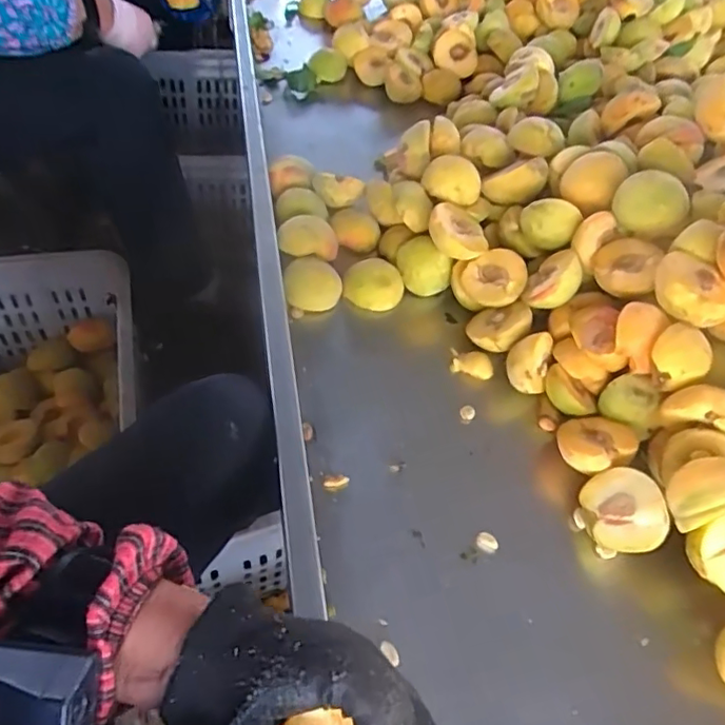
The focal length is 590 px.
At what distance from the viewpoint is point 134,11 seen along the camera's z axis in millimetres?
918

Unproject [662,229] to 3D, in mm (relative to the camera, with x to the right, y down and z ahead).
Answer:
(291, -130, 587)

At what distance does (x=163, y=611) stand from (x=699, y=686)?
0.396 meters

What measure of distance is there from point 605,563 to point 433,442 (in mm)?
169

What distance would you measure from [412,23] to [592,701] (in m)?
1.029

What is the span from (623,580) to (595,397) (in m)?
0.161

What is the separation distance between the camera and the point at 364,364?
0.591 metres

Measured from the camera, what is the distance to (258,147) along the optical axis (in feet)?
2.268

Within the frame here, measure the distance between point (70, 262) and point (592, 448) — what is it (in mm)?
698

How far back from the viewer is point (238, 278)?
1.087 metres

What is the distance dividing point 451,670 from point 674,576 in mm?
222

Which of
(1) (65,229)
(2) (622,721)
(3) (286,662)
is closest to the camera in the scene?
(3) (286,662)

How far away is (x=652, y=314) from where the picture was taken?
20.60 inches

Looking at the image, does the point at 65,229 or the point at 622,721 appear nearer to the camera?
the point at 622,721

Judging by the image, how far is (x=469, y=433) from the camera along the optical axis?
549 mm

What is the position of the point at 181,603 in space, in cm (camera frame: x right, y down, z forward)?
(-9.2, 12.3, 30.1)

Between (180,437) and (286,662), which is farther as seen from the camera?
(180,437)

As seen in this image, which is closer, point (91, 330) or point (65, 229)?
point (91, 330)

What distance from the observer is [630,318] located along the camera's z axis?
524 millimetres

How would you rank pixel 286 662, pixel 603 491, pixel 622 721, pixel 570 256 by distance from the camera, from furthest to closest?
pixel 570 256 → pixel 603 491 → pixel 622 721 → pixel 286 662

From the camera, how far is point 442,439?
1.774 ft

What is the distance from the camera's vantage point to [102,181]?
1.066m

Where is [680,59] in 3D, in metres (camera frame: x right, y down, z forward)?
(0.474, -0.454, 0.897)
